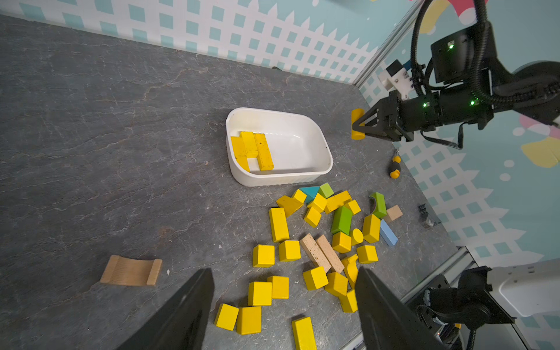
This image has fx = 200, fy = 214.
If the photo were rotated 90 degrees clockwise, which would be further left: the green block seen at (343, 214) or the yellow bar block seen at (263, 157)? the green block
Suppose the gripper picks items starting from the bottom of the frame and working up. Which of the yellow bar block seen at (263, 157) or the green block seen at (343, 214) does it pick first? the green block
